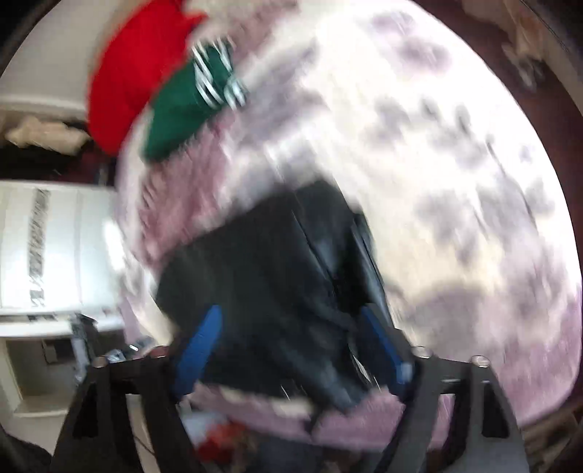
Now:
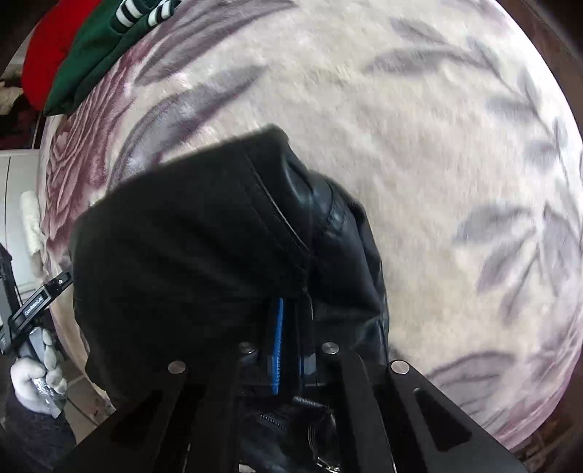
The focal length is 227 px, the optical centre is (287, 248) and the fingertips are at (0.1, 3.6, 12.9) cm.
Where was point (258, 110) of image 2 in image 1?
[310, 168]
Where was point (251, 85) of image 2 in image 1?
[305, 154]
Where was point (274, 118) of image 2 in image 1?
[318, 172]
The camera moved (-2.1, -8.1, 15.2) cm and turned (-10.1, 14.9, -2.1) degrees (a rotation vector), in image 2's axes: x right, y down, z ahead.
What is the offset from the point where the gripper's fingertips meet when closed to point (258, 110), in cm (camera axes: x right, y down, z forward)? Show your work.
Match in image 1: (310, 168)
Lens distortion: too large to triangulate
Depth ~ 14.3 cm
Right of the camera ~ -2.1 cm
Down from the camera ~ -10.1 cm
From the fingertips = (right, down, depth) - fingertips = (-2.1, -10.1, 14.3) - (0.1, 3.6, 12.9) = (-2.2, -13.7, 1.4) cm
Would the fingertips close on that exact spot? no
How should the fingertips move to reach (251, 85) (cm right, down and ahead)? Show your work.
Match in image 1: (305, 154)
Lens distortion: too large to triangulate
Depth ~ 14.0 cm
Right of the camera ~ -2.8 cm
Down from the camera ~ -12.6 cm
From the fingertips = (right, down, depth) - fingertips = (-2.8, -12.6, 14.0) - (0.1, 3.6, 12.9) = (-2.9, -16.2, 1.1) cm
Would the fingertips close on that exact spot? no
